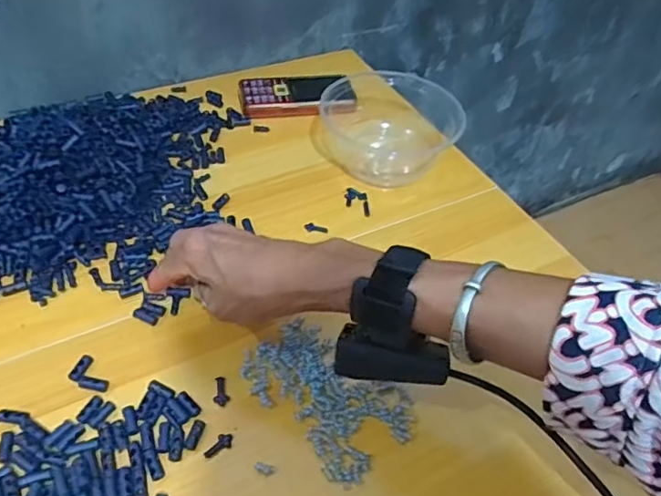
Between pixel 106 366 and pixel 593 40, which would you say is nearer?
pixel 106 366

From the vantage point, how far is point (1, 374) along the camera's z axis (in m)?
0.379

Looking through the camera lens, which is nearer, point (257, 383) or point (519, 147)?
point (257, 383)

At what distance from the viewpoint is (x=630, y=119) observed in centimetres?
123.6

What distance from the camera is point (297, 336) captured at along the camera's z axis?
413 millimetres

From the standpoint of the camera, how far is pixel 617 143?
127.3 centimetres

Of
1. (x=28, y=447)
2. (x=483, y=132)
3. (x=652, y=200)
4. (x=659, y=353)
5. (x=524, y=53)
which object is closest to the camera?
(x=659, y=353)

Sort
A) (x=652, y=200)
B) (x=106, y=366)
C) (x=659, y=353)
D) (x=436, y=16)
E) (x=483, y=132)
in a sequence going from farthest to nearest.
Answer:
(x=652, y=200) → (x=483, y=132) → (x=436, y=16) → (x=106, y=366) → (x=659, y=353)

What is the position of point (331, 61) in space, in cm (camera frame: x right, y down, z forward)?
(0.1, -24.2, 72.0)

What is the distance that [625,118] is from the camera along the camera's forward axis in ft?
4.029

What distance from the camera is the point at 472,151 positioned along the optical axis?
3.372 feet

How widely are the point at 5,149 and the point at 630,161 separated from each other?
1.351 metres

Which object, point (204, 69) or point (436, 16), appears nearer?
point (204, 69)

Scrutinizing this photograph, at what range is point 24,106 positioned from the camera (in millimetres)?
580

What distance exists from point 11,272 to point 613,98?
113.8 cm

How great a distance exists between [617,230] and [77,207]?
125.6 centimetres

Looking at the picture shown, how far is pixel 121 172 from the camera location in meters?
0.491

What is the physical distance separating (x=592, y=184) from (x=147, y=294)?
122.7 centimetres

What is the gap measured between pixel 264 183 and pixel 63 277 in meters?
0.199

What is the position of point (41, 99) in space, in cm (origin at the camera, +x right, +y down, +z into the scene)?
(-30.4, -15.6, 58.4)

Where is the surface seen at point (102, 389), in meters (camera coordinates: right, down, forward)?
(-0.154, 0.096, 0.376)

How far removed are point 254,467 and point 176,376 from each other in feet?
0.282

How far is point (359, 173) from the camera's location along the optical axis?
0.546 meters
